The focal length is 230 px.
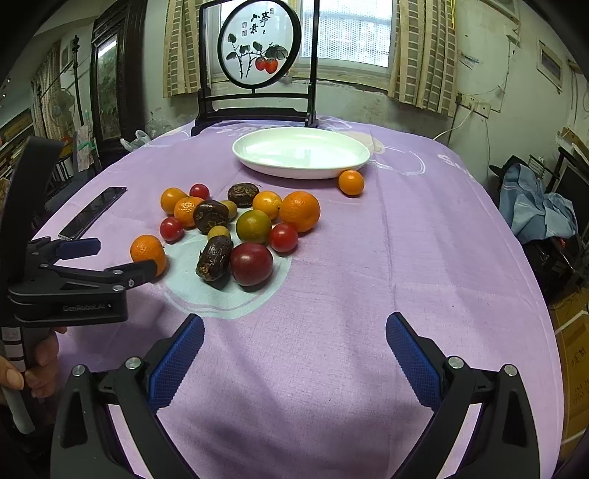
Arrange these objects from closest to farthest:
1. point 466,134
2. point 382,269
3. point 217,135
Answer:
point 382,269
point 217,135
point 466,134

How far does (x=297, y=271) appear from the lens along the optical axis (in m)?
0.217

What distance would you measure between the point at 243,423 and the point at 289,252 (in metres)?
0.166

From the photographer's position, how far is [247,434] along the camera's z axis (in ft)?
0.368

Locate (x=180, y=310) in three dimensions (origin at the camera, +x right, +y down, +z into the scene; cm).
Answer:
(-10.3, 5.2, 17.9)

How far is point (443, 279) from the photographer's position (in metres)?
0.207

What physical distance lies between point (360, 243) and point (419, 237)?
0.083m

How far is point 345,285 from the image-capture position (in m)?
0.206

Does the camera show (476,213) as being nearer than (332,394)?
No

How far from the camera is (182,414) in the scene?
116 millimetres

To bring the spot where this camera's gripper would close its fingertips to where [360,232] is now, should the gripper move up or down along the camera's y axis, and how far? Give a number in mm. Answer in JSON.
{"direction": "up", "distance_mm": 59}

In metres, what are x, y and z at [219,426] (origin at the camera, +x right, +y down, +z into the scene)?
(-0.052, 0.119, 0.114)

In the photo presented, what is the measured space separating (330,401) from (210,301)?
0.129 meters

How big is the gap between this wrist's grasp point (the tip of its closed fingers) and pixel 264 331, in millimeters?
57

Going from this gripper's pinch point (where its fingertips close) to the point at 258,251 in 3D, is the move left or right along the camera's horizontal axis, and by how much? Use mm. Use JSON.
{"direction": "left", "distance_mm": 33}

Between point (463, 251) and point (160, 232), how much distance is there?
0.380 m

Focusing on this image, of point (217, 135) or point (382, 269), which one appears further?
point (217, 135)

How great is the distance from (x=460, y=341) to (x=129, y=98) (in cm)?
192.0

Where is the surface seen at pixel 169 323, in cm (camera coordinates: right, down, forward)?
(-11.0, 6.2, 16.8)

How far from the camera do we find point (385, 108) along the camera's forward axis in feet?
3.082

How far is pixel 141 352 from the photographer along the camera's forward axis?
14.5cm

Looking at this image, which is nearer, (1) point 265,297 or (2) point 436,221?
(1) point 265,297

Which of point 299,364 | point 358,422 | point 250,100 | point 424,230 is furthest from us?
point 250,100

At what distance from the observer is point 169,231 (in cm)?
23.0

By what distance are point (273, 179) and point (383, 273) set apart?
0.227m

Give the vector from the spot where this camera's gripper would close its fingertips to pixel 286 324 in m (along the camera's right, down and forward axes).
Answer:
(-0.009, 0.023, 0.047)

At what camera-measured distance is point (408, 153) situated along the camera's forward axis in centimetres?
45.5
